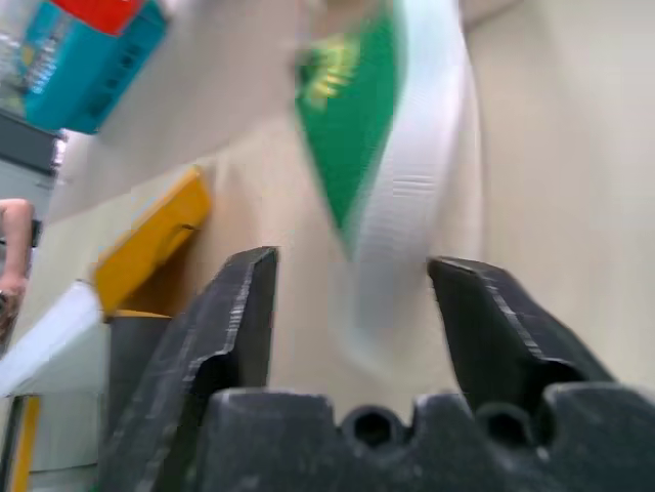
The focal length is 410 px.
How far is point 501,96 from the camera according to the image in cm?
14.0

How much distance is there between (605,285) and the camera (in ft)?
0.35

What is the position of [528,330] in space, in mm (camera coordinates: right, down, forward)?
(35, 14, 67)

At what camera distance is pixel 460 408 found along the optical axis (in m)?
0.06

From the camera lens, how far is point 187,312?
0.232ft

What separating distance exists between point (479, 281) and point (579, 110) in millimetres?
82

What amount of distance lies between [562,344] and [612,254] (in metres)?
0.06

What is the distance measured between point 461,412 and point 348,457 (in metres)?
0.02

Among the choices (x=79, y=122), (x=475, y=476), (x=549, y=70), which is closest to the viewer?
(x=475, y=476)

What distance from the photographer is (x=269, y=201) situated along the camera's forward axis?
22.2 centimetres

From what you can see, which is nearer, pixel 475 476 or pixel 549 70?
pixel 475 476

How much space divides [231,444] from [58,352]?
244 mm

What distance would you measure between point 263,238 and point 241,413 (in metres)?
0.16

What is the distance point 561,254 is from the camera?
11.6 centimetres

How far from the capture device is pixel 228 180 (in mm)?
256

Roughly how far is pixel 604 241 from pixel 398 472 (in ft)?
0.31

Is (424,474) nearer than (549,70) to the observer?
Yes

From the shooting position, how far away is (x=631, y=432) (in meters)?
0.05

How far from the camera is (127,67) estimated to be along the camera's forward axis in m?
0.46

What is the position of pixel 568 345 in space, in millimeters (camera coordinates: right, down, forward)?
(40, 16, 65)

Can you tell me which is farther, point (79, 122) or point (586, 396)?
point (79, 122)

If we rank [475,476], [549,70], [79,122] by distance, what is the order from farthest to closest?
[79,122] > [549,70] > [475,476]

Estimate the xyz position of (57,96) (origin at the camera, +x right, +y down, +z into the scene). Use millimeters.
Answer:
(-306, -172, 462)
